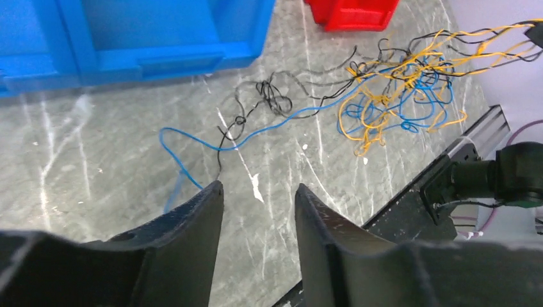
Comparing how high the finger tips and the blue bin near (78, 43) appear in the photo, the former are lower.
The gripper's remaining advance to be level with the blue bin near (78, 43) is 8.6 cm.
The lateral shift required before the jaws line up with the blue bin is 12.0 cm left.
